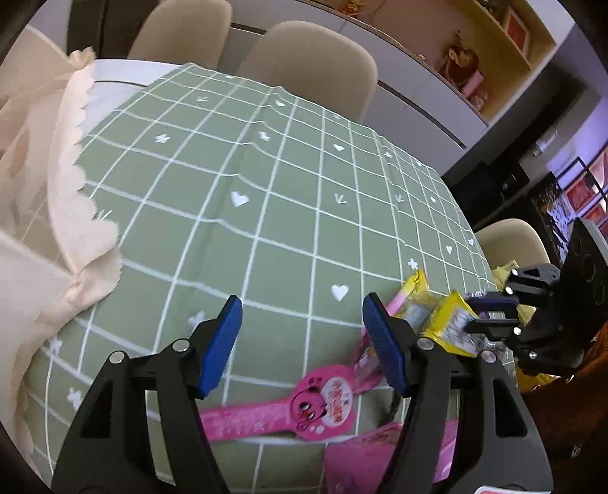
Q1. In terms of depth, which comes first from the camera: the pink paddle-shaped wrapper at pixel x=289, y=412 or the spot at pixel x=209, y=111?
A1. The pink paddle-shaped wrapper at pixel x=289, y=412, I think.

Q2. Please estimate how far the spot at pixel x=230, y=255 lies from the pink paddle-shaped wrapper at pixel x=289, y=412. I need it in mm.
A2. About 105 mm apart.

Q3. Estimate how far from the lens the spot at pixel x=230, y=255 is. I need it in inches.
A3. About 6.0 in from the camera.

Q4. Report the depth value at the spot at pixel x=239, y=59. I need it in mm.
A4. The spot at pixel x=239, y=59 sits about 549 mm away.

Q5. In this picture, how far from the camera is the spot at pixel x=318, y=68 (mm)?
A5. It's 549 mm away.

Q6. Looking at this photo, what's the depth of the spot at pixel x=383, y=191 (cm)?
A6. The depth is 27.2 cm.

